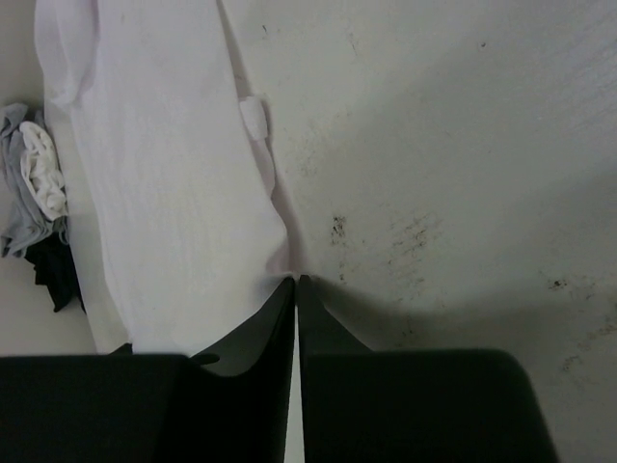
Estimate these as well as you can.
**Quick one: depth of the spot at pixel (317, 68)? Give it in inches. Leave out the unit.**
4.9

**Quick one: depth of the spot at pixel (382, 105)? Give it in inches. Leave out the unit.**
4.2

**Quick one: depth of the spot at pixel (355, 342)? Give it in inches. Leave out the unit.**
3.3

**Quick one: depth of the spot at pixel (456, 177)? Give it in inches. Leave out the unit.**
3.7

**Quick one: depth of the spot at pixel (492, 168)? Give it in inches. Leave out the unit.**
3.4

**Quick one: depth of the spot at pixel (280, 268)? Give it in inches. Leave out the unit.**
6.3

